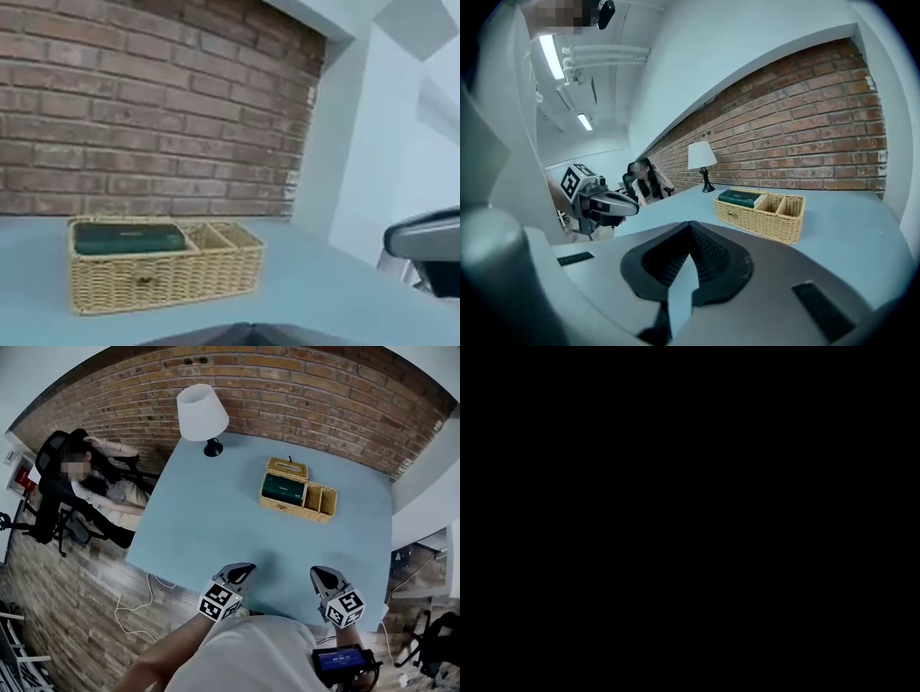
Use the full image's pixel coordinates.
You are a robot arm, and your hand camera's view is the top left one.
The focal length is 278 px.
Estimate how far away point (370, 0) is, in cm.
78.8
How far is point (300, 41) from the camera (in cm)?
87.8
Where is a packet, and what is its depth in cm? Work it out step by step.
Pixel: (133, 239)
Edges: (72, 238), (185, 238)
Apparent size = 185 − 72 = 113 px
Actual size ≈ 16.3 cm
Depth = focal length × actual size ÷ apparent size = 278 × 16.3 ÷ 113 = 40.1 cm
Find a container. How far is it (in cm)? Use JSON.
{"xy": [163, 282], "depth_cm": 37.6}
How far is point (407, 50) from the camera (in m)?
0.933
